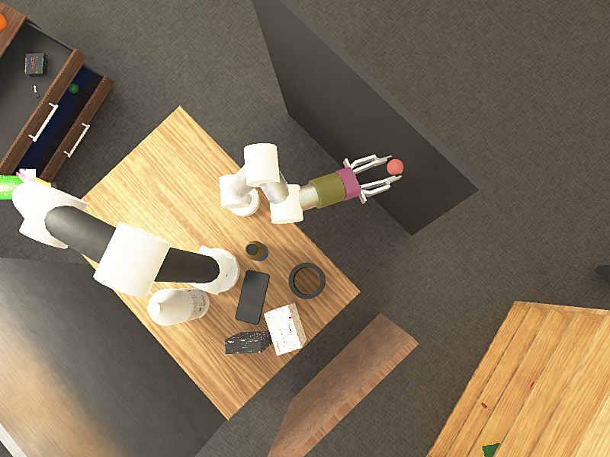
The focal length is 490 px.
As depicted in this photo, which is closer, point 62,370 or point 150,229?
point 62,370

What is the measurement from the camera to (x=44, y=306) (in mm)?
1405

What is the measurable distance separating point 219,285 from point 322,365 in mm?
991

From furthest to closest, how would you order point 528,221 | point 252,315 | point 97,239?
1. point 528,221
2. point 252,315
3. point 97,239

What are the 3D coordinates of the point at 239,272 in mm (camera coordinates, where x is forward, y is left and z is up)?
(1420, 187, -126)

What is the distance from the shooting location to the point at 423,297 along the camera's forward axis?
2.146 meters

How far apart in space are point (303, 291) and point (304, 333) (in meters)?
0.118

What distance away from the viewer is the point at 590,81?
2.195m

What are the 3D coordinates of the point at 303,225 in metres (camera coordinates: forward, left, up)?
(2.220, 0.009, 0.012)

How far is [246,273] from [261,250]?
0.121 meters

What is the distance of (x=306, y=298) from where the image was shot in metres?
1.350

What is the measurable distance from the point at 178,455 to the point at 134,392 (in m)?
0.222

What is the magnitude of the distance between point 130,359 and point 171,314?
1.738 ft

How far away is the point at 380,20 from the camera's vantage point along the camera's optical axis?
229.9 centimetres

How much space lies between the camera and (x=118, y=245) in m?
0.831

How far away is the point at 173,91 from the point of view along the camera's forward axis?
2.336 meters

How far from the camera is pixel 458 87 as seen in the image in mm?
2237

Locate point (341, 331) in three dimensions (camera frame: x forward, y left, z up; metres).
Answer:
(2.156, -0.161, -0.451)

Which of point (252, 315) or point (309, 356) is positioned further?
point (309, 356)

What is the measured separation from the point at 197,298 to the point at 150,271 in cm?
47.6

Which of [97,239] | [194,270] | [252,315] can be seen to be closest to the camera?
[97,239]

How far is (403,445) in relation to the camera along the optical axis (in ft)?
6.841

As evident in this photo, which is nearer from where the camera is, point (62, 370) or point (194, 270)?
point (194, 270)
